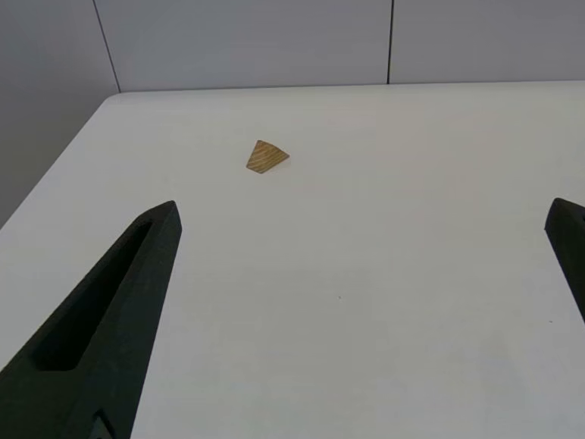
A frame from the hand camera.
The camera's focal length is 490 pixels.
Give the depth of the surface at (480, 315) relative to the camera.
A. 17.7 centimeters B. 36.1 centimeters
B
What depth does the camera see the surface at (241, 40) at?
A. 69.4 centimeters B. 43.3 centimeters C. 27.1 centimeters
A
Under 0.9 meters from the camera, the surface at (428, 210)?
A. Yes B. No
A
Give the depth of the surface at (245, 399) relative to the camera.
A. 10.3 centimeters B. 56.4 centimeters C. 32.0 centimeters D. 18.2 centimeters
C
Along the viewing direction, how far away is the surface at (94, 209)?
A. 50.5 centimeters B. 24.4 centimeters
A
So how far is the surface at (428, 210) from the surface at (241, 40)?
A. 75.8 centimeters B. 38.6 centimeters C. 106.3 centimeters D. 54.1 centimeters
B
